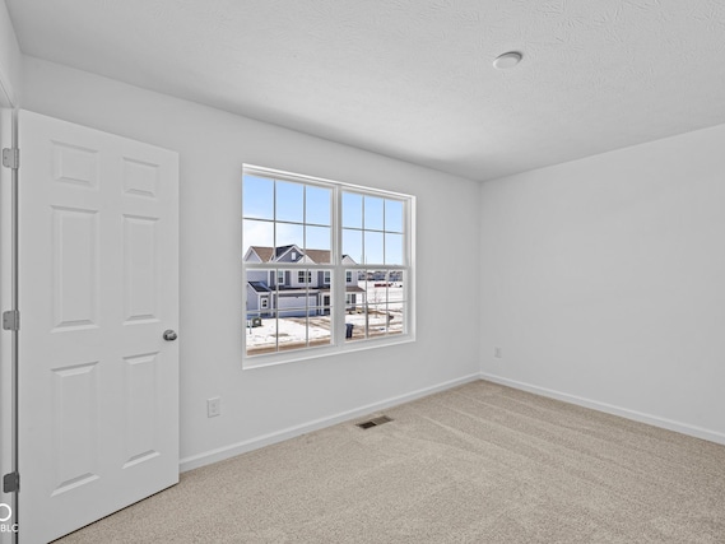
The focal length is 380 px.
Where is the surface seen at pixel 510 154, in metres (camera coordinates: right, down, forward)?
(1.43, -1.14, 3.71)

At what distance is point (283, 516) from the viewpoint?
2084 millimetres

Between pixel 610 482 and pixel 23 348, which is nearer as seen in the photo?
pixel 23 348

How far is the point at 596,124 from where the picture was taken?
9.76ft

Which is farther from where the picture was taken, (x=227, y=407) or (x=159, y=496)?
(x=227, y=407)

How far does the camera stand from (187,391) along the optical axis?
2.56 meters

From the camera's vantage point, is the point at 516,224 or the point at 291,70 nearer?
the point at 291,70

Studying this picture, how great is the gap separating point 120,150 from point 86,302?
85 cm

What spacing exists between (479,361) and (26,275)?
173 inches

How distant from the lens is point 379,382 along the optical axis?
3.70 m

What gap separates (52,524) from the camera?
74.4 inches

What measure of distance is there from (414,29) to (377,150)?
1.77 metres

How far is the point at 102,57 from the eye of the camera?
207 cm

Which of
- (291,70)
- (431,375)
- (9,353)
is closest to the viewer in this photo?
(9,353)

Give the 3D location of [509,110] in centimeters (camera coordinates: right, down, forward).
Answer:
(105, -116, 274)

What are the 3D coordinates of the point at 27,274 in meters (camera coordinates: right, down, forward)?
(-1.61, 0.01, 1.82)

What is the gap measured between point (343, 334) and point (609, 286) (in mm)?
2566

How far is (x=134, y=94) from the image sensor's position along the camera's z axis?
238cm

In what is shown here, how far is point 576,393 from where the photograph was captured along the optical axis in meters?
3.88

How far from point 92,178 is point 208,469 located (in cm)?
195

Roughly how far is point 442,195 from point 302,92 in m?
2.28

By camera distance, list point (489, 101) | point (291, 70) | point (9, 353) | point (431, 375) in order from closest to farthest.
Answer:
point (9, 353)
point (291, 70)
point (489, 101)
point (431, 375)

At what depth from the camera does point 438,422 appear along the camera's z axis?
11.1ft
